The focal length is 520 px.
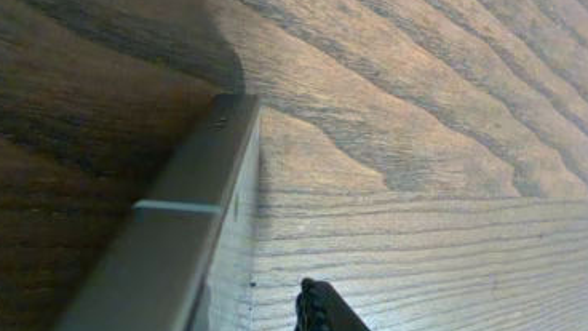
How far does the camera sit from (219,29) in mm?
89

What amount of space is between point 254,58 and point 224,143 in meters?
0.021

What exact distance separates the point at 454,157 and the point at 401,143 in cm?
3.1

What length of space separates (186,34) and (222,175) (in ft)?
0.086

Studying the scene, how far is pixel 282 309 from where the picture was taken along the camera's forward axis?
0.125 m

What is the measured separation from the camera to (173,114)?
0.088 m

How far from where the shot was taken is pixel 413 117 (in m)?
0.141

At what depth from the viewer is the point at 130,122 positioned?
0.082 m

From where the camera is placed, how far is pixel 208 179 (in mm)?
74

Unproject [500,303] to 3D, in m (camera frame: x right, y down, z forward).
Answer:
(0.083, 0.055, 0.224)

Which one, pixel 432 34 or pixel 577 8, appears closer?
pixel 432 34

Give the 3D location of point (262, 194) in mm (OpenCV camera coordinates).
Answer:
(-7, 6, 109)

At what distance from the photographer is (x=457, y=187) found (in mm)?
169

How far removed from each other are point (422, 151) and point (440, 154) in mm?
10

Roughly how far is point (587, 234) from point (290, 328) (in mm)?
217

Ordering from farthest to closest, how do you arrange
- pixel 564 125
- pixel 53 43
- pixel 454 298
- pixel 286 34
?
pixel 564 125, pixel 454 298, pixel 286 34, pixel 53 43

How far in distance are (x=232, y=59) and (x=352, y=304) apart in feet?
0.267

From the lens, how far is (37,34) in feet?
0.223

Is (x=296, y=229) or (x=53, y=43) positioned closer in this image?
(x=53, y=43)

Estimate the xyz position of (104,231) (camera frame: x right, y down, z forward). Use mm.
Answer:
(-32, 11, 85)

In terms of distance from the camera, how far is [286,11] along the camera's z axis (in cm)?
9.9

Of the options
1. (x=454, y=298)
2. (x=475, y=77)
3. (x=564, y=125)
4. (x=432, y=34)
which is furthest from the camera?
(x=564, y=125)

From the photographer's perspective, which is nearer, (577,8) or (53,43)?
(53,43)
